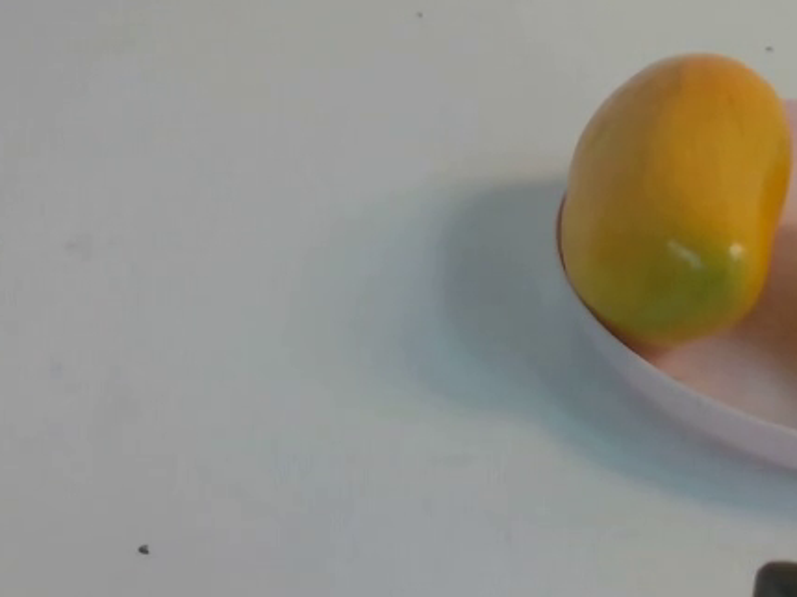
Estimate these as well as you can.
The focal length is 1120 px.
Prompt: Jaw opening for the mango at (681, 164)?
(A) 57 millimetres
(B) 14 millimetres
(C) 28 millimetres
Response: (A)

